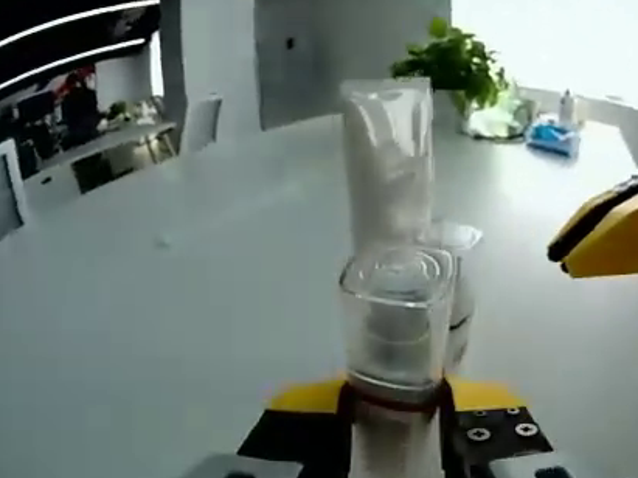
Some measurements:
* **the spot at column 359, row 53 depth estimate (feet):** 8
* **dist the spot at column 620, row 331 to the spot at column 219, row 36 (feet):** 10
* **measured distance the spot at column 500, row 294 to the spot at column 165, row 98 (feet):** 11
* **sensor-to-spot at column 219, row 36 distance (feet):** 8
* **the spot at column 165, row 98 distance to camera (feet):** 9
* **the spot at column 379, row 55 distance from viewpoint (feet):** 8
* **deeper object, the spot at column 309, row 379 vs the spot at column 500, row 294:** spot at column 500, row 294
